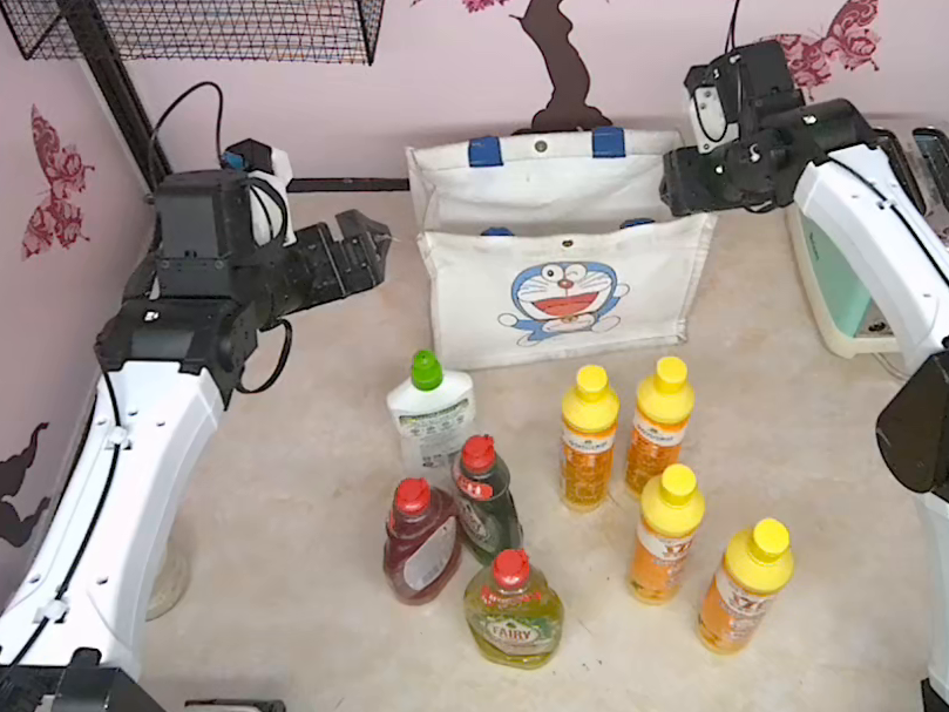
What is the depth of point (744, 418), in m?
1.002
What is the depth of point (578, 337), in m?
1.042
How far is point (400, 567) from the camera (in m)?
0.773
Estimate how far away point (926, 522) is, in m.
0.626
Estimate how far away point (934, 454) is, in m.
0.575
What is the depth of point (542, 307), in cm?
96.0
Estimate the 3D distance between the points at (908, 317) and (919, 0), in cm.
67.0
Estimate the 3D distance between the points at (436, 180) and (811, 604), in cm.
60.1
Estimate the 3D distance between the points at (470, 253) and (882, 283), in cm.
41.2
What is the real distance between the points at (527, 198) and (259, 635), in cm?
54.4
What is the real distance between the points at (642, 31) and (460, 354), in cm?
47.8
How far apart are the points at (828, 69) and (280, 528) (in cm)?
90.6
